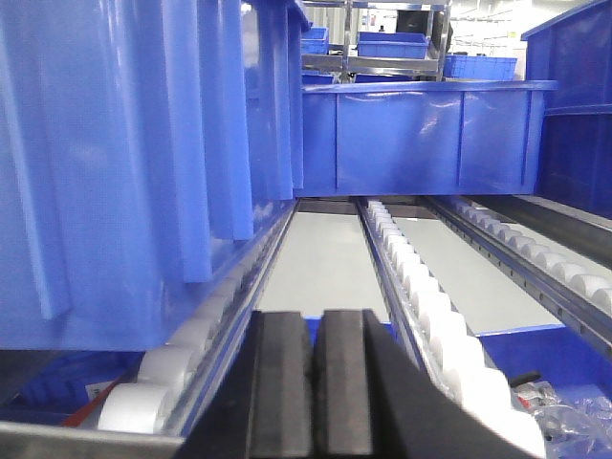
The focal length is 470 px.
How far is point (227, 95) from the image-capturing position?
0.258 meters

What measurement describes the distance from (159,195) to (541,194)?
0.727 meters

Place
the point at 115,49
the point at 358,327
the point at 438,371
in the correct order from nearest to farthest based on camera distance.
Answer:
the point at 358,327 → the point at 115,49 → the point at 438,371

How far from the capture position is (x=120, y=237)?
0.622 feet

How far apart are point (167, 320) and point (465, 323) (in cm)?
19.2

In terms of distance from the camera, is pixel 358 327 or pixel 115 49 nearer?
pixel 358 327

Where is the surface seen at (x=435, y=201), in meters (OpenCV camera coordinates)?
(0.217, -0.024, 0.813)

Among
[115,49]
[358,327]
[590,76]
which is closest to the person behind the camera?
[358,327]

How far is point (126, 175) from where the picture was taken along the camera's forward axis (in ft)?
0.610

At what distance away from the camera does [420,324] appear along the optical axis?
324mm

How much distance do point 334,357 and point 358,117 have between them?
69.9cm

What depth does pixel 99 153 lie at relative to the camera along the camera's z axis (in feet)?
0.601

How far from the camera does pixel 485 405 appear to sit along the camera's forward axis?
0.235 m

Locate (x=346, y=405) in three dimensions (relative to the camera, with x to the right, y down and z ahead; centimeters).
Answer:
(0.6, 3.2, 7.9)

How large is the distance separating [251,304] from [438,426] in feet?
1.070

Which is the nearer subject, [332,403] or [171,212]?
[332,403]

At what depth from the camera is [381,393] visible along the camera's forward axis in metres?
0.078

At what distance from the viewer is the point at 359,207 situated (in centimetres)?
76.9

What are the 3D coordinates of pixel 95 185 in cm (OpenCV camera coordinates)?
(-8.4, -1.2, 18.6)

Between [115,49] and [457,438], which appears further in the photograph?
[115,49]

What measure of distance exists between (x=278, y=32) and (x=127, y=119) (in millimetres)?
303

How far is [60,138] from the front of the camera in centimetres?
18.3

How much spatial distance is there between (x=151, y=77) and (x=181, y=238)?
0.070m
